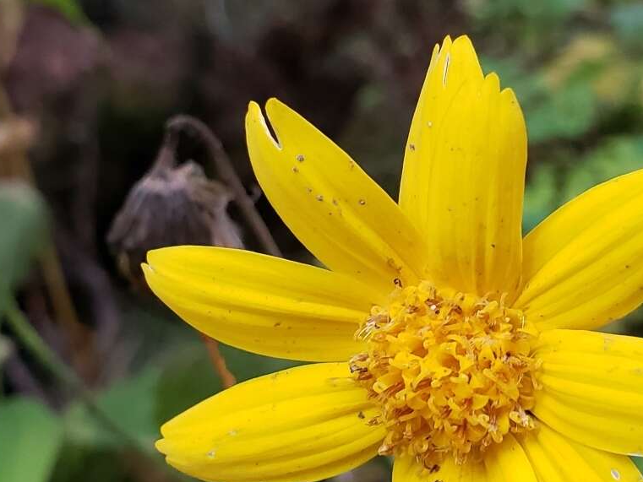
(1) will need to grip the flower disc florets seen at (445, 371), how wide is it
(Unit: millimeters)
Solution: approximately 16 mm
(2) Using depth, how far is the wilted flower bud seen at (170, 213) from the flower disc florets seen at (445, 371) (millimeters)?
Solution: approximately 33 mm
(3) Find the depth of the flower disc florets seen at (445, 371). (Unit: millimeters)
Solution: approximately 107 mm
